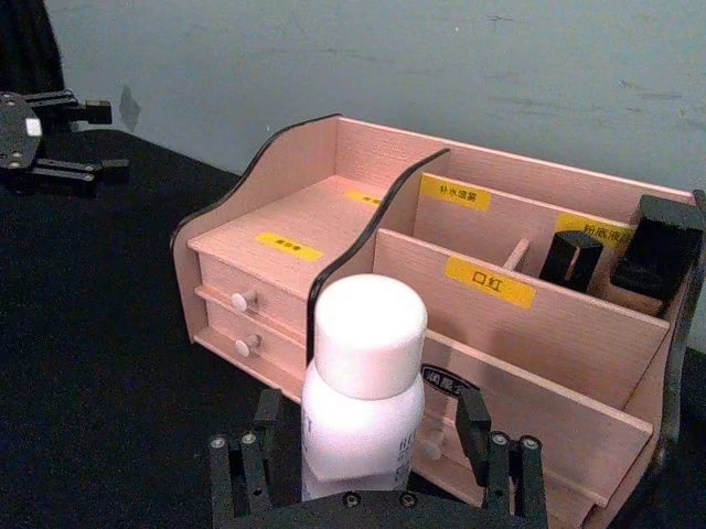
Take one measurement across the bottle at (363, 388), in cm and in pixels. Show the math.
Real size ≈ 4.1 cm
Opposite edges: (303, 386), (423, 391)
Size in the image = sqrt((423 - 303)^2 + (391 - 386)^2) = 120 px
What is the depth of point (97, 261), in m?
0.411
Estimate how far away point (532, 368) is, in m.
0.247
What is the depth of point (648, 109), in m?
0.317
